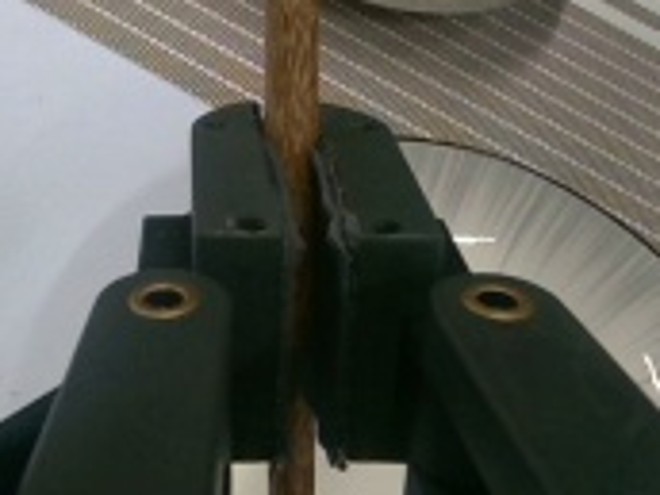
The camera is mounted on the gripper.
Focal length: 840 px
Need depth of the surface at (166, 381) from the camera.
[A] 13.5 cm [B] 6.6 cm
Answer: [B] 6.6 cm
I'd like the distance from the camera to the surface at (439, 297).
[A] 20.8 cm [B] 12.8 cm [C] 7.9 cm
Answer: [C] 7.9 cm
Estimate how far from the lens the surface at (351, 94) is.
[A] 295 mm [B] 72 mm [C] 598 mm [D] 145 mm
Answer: [A] 295 mm
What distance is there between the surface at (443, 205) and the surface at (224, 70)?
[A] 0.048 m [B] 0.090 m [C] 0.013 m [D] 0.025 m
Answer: [B] 0.090 m
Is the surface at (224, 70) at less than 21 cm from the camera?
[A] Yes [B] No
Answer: [B] No
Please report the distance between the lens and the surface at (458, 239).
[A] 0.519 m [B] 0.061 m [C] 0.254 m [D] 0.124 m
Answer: [C] 0.254 m
